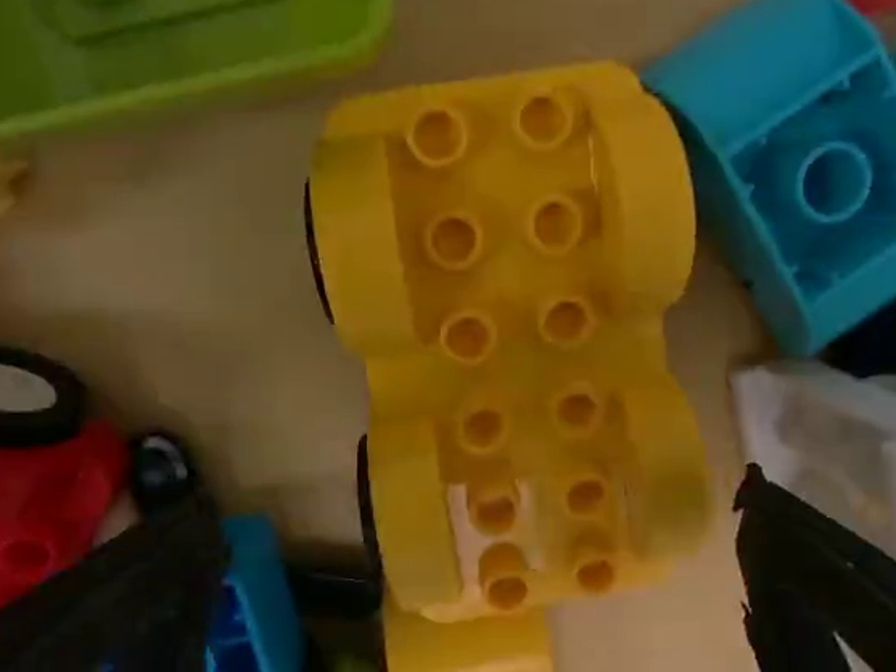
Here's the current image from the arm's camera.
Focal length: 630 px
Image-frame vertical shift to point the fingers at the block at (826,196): up
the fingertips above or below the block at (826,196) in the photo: below
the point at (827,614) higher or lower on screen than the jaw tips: lower
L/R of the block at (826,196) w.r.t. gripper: right
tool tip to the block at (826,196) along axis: 38mm
